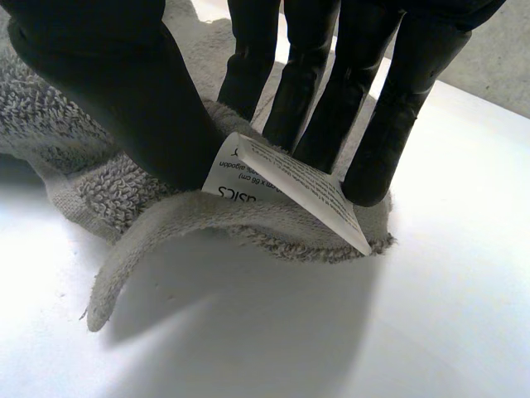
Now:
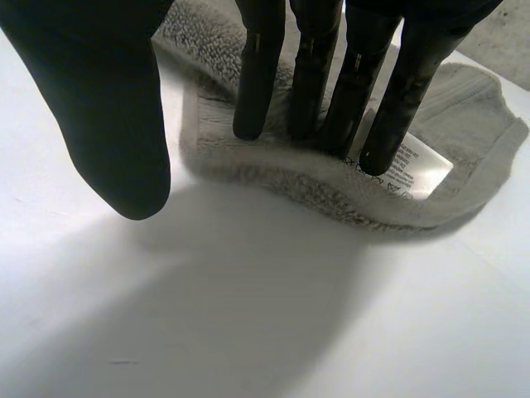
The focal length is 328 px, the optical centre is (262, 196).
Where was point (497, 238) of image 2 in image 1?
[426, 249]
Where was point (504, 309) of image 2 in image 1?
[443, 331]
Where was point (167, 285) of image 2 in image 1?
out of view
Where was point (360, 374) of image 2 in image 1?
out of view
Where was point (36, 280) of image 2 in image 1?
out of view
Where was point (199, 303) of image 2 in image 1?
out of view
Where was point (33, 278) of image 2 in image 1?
out of view
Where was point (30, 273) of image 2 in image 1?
out of view
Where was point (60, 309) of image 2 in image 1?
out of view
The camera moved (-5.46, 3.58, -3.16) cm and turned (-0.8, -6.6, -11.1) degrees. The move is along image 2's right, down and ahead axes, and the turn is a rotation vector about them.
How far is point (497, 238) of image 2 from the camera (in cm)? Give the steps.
Match in image 1: (426, 249)
Lens distortion: small
Without the rotation = (426, 249) rotated by (0.8, 6.6, 11.1) degrees = (461, 284)
Shift in y = 284 − 238 = 46 px
Pixels from centre = 284 − 196 = 88 px
Depth = (focal length × move down − pixels from centre × move ahead) ÷ shift = (328 × 3.58 − 88 × (-3.16)) ÷ 46 = (1174.24 − (-278.08)) ÷ 46 = 1452.32 ÷ 46 = 31.6 cm
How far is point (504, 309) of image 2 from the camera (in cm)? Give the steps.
Match in image 1: (443, 331)
Lens distortion: small
Without the rotation = (443, 331) rotated by (0.8, 6.6, 11.1) degrees = (462, 373)
Shift in y = 373 − 309 = 64 px
Pixels from centre = 373 − 196 = 177 px
Depth = (focal length × move down − pixels from centre × move ahead) ÷ shift = (328 × 3.58 − 177 × (-3.16)) ÷ 64 = (1174.24 − (-559.32)) ÷ 64 = 1733.56 ÷ 64 = 27.1 cm
